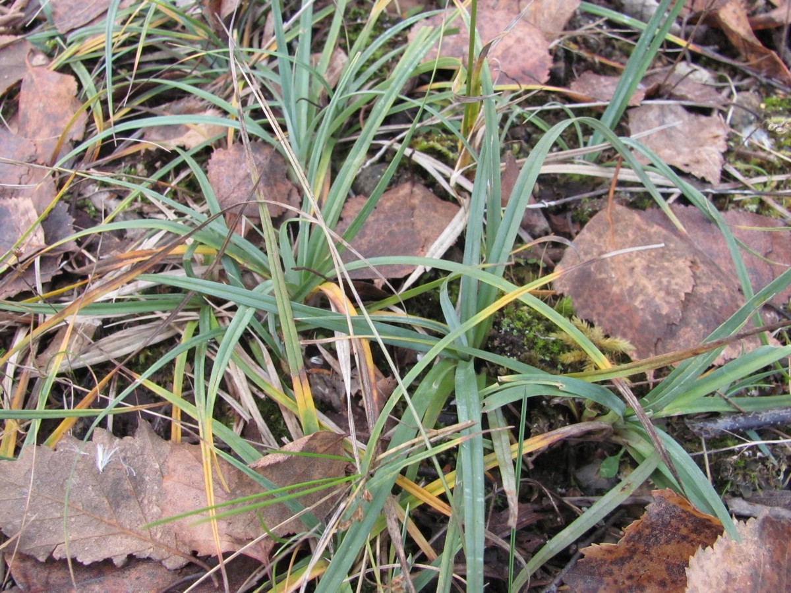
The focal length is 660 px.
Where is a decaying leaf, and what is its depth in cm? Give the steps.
Pixel: (648, 281)
Opposite edges: (565, 253), (733, 311)
Size in pixels = √((733 - 565)² + (311 - 253)²) = 178 px
Actual size ≈ 4.8 cm
Depth = focal length × actual size / size in pixels = 660 × 4.8 / 178 = 17.8 cm
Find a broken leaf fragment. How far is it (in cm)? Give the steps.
Pixel: (395, 226)
Opposite edges: (343, 257), (447, 201)
Size in pixels = √((447 - 343)² + (257 - 201)²) = 118 px
Actual size ≈ 3.4 cm
Depth = focal length × actual size / size in pixels = 660 × 3.4 / 118 = 19.0 cm
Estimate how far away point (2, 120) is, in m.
0.214
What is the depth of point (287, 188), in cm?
19.4
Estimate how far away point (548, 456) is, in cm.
16.8
